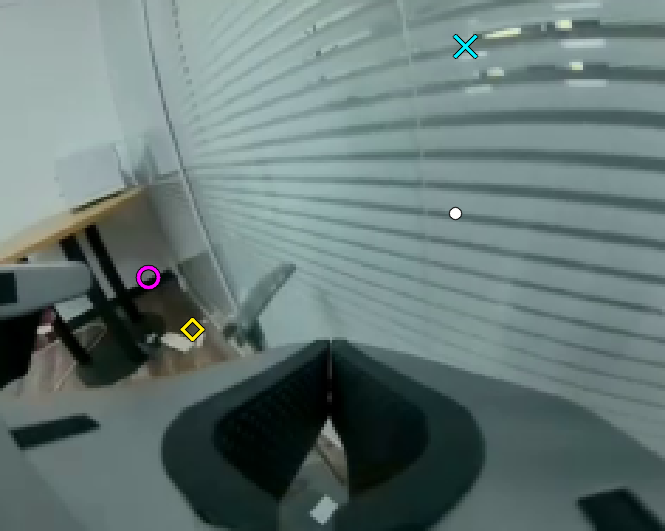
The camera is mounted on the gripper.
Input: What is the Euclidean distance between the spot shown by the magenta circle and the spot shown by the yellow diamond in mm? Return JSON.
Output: {"answer_mm": 514}
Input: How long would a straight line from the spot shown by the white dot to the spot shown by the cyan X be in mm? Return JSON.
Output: {"answer_mm": 104}
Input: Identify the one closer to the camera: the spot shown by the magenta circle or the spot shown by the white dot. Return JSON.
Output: {"answer": "spot shown by the white dot"}
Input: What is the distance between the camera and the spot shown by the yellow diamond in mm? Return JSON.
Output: {"answer_mm": 1181}
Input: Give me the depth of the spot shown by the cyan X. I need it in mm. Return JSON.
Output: {"answer_mm": 103}
